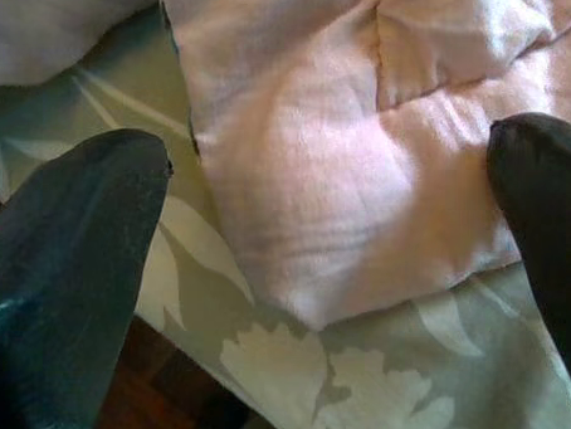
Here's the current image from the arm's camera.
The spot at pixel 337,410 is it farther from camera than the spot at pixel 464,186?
yes
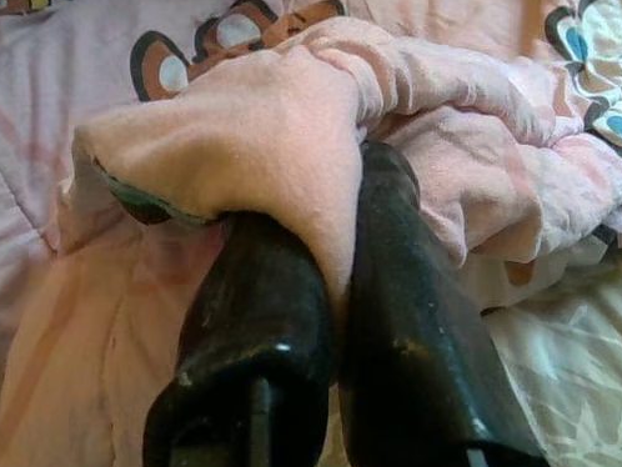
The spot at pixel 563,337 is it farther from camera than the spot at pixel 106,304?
yes
